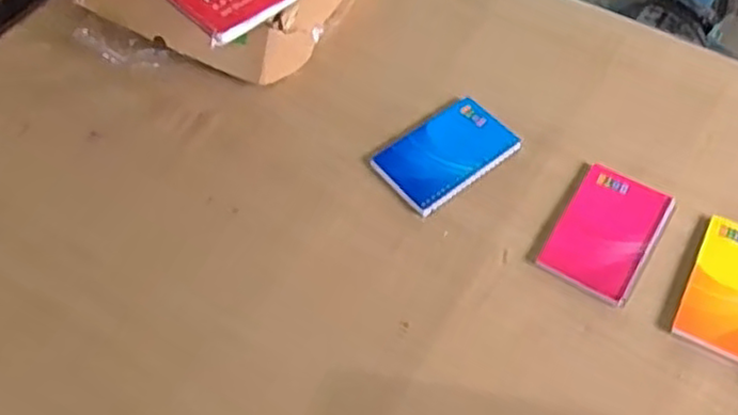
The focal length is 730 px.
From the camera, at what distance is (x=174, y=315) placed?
65.3 centimetres

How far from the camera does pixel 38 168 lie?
29.97 inches

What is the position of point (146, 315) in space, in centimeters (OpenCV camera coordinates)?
(-19.6, 9.5, 65.4)

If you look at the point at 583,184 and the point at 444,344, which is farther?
the point at 583,184

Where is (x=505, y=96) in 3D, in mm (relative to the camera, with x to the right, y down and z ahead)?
(150, -121, 785)

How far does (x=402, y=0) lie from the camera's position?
888mm

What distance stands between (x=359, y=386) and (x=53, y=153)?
424 mm

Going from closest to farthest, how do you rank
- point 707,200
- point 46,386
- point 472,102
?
point 46,386 < point 707,200 < point 472,102

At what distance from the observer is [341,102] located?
0.790 meters

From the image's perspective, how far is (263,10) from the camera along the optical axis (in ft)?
2.536

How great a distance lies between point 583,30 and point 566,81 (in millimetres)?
92

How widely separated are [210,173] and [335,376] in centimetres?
25.8

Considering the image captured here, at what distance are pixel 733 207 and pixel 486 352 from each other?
0.962 ft

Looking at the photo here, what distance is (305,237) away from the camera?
70.4 centimetres

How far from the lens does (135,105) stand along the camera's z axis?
0.827 metres

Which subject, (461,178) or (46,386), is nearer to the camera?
(46,386)

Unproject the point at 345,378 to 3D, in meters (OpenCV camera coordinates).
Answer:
(-0.019, 0.142, 0.612)

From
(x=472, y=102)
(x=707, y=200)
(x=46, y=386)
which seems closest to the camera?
(x=46, y=386)

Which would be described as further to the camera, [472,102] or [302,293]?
[472,102]

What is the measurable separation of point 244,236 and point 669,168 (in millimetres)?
431

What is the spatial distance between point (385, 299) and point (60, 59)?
49.3 centimetres

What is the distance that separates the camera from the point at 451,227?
0.696 metres

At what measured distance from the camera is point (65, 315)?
2.148 feet
